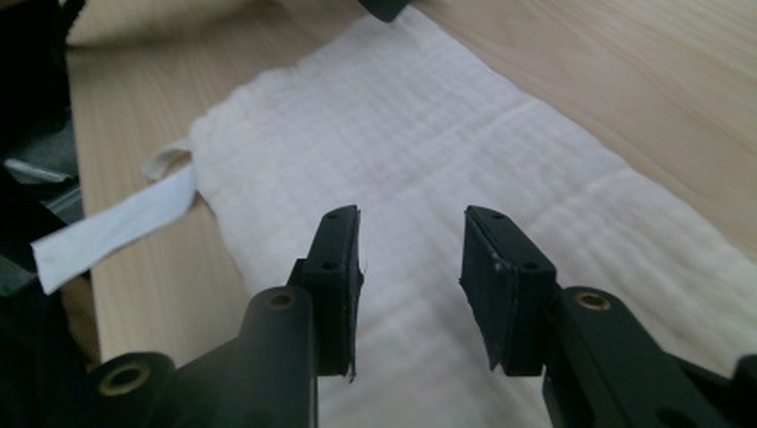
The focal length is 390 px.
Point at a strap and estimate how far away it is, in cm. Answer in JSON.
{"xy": [108, 229], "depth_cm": 20.0}
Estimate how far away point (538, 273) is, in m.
0.070
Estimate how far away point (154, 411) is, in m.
0.050
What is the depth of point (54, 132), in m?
1.447
